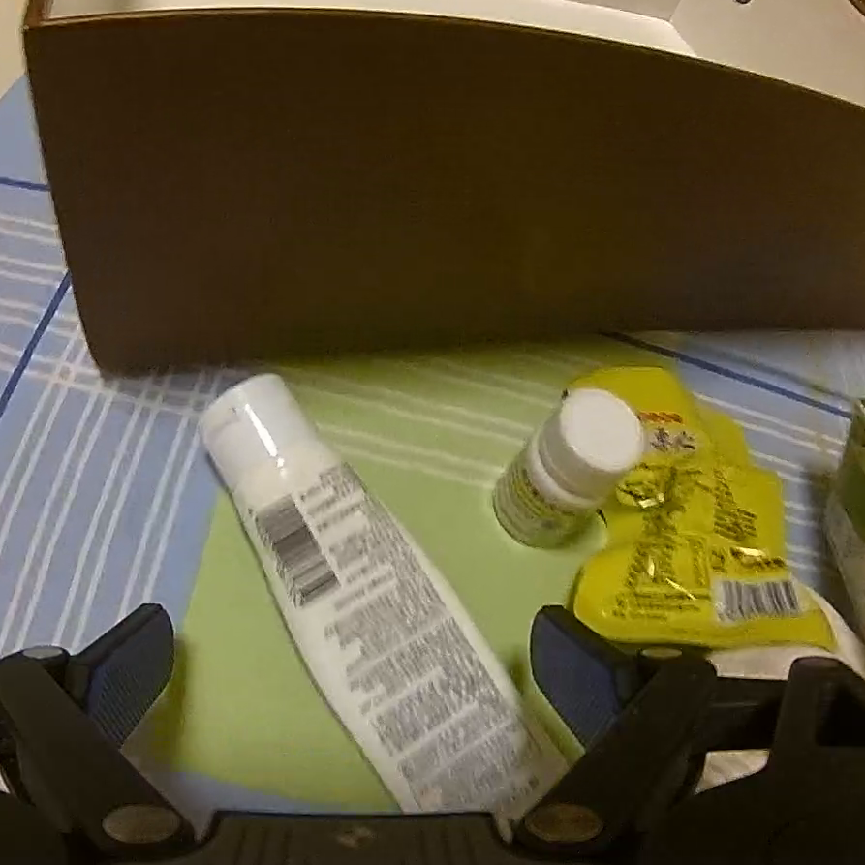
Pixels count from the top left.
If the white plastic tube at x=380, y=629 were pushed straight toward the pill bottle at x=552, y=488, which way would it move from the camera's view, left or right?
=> right
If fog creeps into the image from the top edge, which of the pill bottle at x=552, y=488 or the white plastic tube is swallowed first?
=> the pill bottle
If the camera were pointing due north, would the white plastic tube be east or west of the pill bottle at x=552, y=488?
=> west
